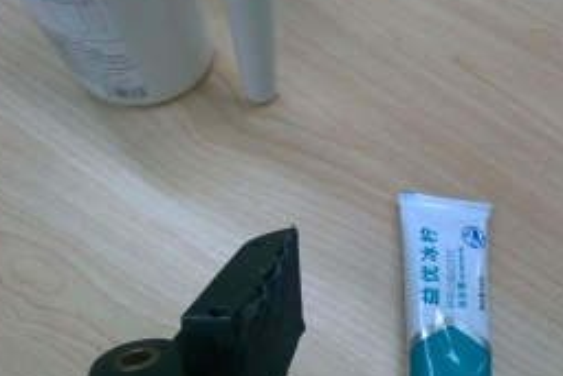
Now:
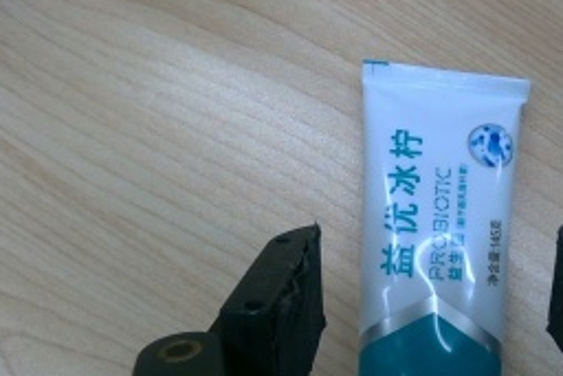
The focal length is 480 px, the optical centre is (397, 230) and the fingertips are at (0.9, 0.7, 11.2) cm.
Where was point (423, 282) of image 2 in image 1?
[444, 308]
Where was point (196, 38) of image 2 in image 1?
[294, 176]
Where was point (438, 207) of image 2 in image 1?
[449, 268]
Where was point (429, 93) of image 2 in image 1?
[437, 209]
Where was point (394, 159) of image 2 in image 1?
[423, 242]
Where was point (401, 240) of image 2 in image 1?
[430, 285]
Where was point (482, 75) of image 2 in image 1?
[465, 201]
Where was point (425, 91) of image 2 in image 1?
[435, 208]
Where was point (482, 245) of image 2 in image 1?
[475, 289]
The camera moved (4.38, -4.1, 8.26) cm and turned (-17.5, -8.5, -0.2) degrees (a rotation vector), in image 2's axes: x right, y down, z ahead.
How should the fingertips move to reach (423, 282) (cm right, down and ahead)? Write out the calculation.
In image 1: (444, 308)
Lens distortion: small
Without the rotation = (444, 308) rotated by (17.5, 8.5, 0.2) degrees = (518, 160)
Disparity in y = 160 - 282 = -122 px
Pixels from centre = 160 - 230 = -70 px
Depth = (focal length × move down - pixels from centre × move ahead) / disparity = (480 × (-4.1) - (-70) × 8.26) / (-122) = (-1968 - (-578.2)) / (-122) = -1389.8 / (-122) = 11.4 cm
Right of the camera = (x - centre x) × depth / focal length = (423 - 397) × 11.4 / 480 = 0.6 cm
Down from the camera = (y - centre y) × depth / focal length = (282 - 230) × 11.4 / 480 = 1.2 cm
From the fingertips = (right, down, depth) - fingertips = (0.6, 1.2, 11.4) - (0.9, 0.7, 11.2) = (-0.3, 0.5, 0.2) cm
If I closed now, would that point be between the fingertips? yes
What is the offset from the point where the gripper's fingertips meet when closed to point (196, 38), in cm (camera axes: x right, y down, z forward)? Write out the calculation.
In image 1: (294, 176)
Lens distortion: small
Without the rotation = (294, 176) rotated by (17.5, 8.5, 0.2) degrees = (362, 20)
Disparity in x = 362 - 196 = 166 px
Pixels from centre = 362 - 397 = -35 px
Depth = (focal length × move right - pixels from centre × move ahead) / disparity = (480 × 4.38 - (-35) × 8.26) / 166 = (2102.4 - (-289.1)) / 166 = 2391.5 / 166 = 14.4 cm
Right of the camera = (x - centre x) × depth / focal length = (196 - 397) × 14.4 / 480 = -6.0 cm
Down from the camera = (y - centre y) × depth / focal length = (38 - 230) × 14.4 / 480 = -5.8 cm
From the fingertips = (right, down, depth) - fingertips = (-6.0, -5.8, 14.4) - (0.9, 0.7, 11.2) = (-6.9, -6.5, 3.2) cm
If I closed now, would that point be between the fingertips? no
